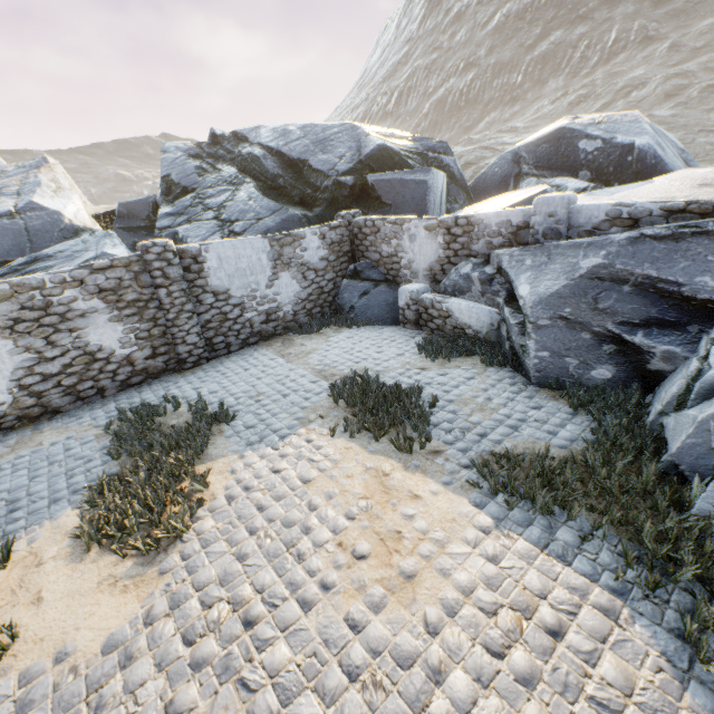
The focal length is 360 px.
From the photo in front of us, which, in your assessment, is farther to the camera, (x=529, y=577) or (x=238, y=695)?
(x=529, y=577)

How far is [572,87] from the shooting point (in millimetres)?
55469

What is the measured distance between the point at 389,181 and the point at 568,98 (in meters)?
56.6

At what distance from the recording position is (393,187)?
12977 mm

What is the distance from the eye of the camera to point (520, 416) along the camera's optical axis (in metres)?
6.03

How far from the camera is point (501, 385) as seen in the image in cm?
701

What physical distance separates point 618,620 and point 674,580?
0.76 metres

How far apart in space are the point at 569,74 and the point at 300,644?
81.2 metres

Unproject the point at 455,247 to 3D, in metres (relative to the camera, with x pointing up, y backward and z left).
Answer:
(2.89, -9.38, -2.59)

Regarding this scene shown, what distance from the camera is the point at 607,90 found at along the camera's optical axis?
4581cm

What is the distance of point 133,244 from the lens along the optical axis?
1858cm

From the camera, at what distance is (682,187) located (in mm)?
10164

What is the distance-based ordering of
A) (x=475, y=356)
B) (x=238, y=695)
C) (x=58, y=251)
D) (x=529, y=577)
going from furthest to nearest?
1. (x=58, y=251)
2. (x=475, y=356)
3. (x=529, y=577)
4. (x=238, y=695)

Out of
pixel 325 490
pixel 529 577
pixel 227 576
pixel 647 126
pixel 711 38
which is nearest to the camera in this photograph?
pixel 529 577

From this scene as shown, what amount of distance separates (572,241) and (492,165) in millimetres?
12733

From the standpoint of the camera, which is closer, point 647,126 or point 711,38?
point 647,126

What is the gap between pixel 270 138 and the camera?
52.7ft

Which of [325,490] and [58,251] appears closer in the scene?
[325,490]

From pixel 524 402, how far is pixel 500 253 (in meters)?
3.52

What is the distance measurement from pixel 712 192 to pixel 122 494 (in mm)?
14917

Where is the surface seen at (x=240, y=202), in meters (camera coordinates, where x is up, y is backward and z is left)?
(5.93, -13.71, 4.48)

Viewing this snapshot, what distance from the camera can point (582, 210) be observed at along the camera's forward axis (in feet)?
23.4

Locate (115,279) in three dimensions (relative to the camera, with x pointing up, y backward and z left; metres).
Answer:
(1.75, -8.04, 5.44)
